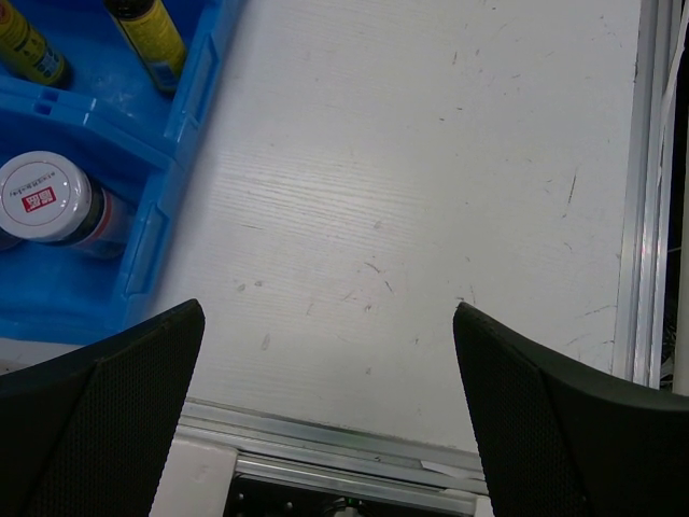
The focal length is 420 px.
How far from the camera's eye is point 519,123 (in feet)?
1.349

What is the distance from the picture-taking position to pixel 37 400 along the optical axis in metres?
0.070

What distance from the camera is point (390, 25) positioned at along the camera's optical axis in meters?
0.420

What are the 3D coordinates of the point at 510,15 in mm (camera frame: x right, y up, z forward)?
(171, 257, 430)

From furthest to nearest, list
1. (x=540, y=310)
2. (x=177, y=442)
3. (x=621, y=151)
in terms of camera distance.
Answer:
1. (x=621, y=151)
2. (x=540, y=310)
3. (x=177, y=442)

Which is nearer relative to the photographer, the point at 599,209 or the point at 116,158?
the point at 116,158

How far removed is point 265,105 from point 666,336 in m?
0.458

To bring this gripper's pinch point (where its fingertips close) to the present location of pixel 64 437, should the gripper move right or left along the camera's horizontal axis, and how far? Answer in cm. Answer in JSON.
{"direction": "left", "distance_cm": 4.5}

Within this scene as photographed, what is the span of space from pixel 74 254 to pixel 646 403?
41.2cm

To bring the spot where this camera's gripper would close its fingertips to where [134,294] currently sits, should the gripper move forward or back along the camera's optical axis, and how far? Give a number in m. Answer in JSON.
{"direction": "forward", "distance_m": 0.167}

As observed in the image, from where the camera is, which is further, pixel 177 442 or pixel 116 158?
pixel 177 442

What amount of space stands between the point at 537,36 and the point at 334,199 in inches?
10.79

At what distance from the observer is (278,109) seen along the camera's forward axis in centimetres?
39.9

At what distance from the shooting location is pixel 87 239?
0.302m

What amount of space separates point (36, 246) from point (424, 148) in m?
0.360

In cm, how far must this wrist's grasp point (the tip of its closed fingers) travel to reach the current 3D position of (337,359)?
22.6

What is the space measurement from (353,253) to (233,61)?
22.0cm

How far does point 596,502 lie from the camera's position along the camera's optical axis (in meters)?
0.070

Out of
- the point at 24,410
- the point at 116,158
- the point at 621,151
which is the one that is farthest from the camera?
the point at 621,151

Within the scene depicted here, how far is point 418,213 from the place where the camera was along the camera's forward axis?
39.1 cm

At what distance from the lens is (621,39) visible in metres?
0.432

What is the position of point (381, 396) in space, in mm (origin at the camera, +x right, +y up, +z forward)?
(32, -114, 363)

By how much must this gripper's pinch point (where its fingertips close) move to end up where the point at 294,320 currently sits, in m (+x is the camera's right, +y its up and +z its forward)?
(-0.038, -0.032, 0.220)

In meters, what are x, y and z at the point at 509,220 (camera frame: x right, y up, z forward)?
(0.155, 0.042, 0.395)

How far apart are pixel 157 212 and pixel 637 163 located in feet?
1.479

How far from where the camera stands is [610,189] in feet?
1.331

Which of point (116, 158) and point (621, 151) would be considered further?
point (621, 151)
